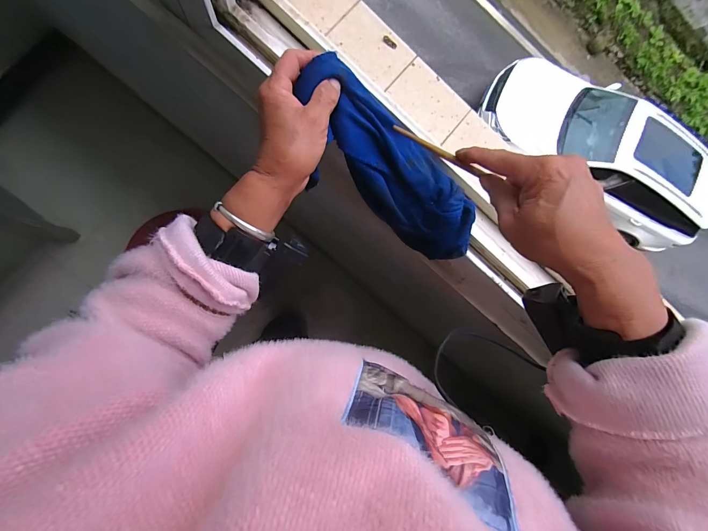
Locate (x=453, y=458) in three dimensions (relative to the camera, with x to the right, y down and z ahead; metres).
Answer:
(0.059, 0.114, 0.197)

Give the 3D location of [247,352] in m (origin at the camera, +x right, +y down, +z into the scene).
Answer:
(-0.077, 0.063, 0.241)

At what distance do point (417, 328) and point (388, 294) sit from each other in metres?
0.17

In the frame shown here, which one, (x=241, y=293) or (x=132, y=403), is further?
(x=241, y=293)

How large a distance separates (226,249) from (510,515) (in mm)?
266

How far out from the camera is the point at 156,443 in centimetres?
14.7

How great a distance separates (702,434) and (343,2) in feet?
1.78

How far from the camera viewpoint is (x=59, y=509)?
11.5cm

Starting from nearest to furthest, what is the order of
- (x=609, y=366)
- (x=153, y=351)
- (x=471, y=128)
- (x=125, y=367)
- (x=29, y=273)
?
(x=125, y=367), (x=609, y=366), (x=153, y=351), (x=471, y=128), (x=29, y=273)

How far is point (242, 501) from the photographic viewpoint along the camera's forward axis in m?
0.13

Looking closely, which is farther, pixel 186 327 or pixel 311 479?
pixel 186 327

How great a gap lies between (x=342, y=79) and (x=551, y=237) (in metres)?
0.22

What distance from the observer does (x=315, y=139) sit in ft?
0.92

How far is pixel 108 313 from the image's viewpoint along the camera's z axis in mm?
253

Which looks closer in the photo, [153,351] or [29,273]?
[153,351]

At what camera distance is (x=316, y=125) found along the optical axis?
27.6 centimetres

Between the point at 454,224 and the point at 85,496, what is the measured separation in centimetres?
34.7

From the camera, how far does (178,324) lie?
275 millimetres

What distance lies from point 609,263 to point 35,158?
172.3 centimetres

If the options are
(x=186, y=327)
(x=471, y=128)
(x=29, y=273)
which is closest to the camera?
(x=186, y=327)

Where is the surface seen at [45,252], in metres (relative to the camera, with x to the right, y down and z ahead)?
(-0.997, -0.043, 1.075)

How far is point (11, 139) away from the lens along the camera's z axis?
1131 millimetres

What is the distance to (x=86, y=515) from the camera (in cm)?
11.9
